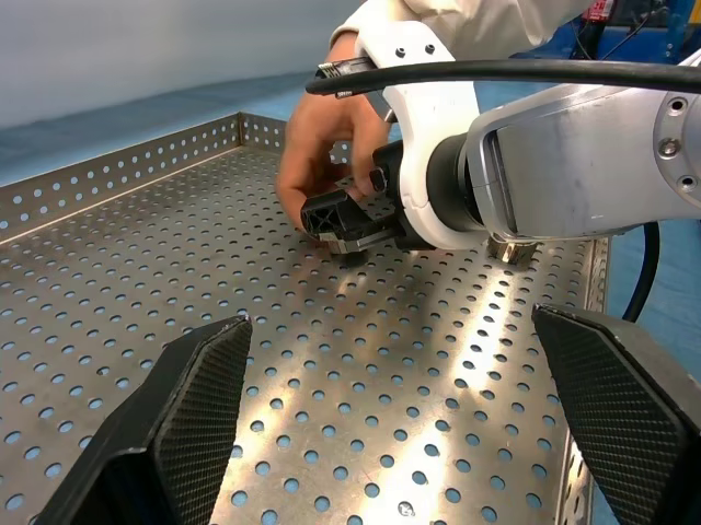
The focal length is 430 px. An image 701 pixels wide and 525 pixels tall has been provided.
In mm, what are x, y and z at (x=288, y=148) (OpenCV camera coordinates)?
(-44, -84, 300)

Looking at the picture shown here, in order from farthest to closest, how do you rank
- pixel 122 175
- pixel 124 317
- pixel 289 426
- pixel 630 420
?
pixel 122 175 → pixel 124 317 → pixel 289 426 → pixel 630 420

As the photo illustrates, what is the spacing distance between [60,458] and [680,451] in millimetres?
208

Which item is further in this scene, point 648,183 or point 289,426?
point 289,426

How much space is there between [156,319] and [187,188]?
0.190 meters

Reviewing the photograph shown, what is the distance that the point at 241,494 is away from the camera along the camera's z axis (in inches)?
6.69

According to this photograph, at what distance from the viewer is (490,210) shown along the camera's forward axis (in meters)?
0.170

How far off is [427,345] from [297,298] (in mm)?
86

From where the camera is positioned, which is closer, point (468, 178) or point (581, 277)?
point (468, 178)

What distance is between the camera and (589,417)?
0.082 m

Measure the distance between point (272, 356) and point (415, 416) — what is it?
0.081 metres

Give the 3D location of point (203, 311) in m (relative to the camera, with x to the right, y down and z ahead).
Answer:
(-0.089, 0.026, 0.259)

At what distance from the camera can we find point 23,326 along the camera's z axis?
23.8cm

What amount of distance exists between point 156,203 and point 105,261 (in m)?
0.095

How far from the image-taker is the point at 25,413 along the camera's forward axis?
0.623ft

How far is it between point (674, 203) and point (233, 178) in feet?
1.222

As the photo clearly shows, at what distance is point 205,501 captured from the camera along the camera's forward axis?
0.242 ft

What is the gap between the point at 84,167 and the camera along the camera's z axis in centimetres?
35.5

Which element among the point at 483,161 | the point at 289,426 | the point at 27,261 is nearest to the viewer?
the point at 483,161

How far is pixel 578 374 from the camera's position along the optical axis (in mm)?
87

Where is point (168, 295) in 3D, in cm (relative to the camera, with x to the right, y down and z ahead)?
(-11.5, 1.8, 26.9)

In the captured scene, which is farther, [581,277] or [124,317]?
[581,277]

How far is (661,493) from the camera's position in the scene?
64 mm
